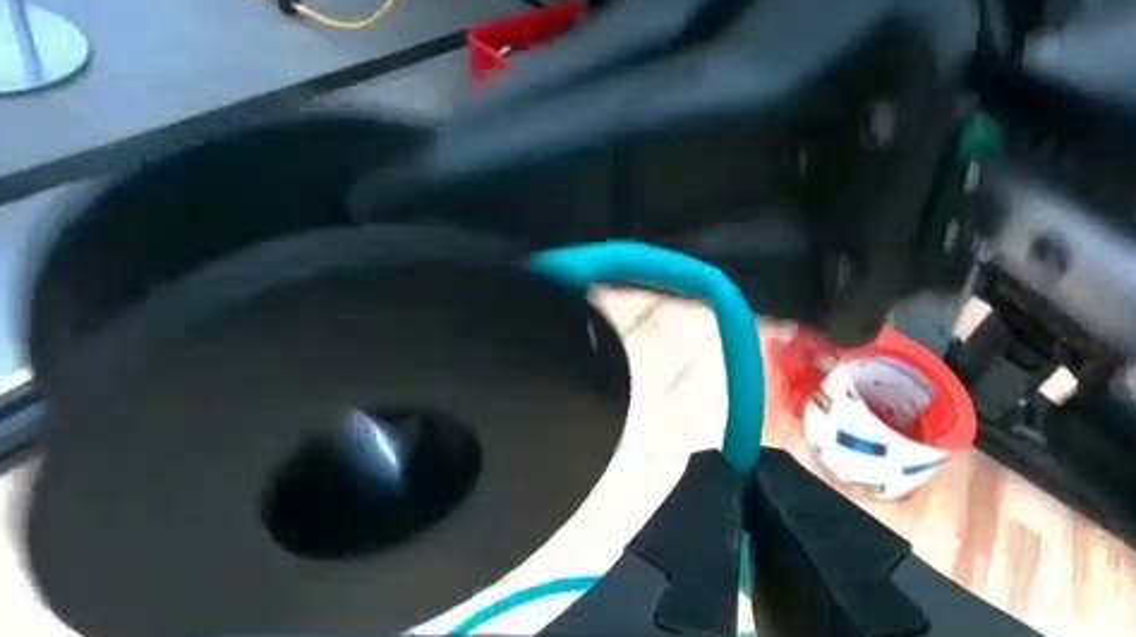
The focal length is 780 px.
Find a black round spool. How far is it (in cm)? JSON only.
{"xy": [382, 322], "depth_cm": 7.7}
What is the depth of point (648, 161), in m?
0.11
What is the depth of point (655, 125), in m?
0.10
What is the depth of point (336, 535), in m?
0.09
